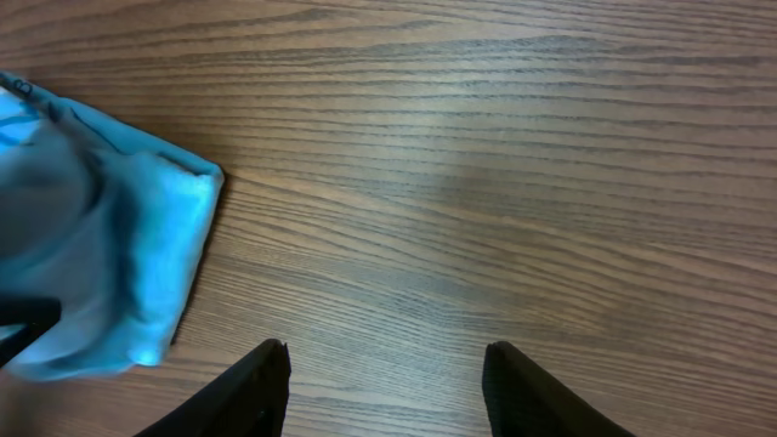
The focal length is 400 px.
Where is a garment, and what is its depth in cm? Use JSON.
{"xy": [119, 283], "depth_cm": 32.0}
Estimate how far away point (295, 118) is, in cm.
28.5
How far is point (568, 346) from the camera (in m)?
0.282
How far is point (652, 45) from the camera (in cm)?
23.3
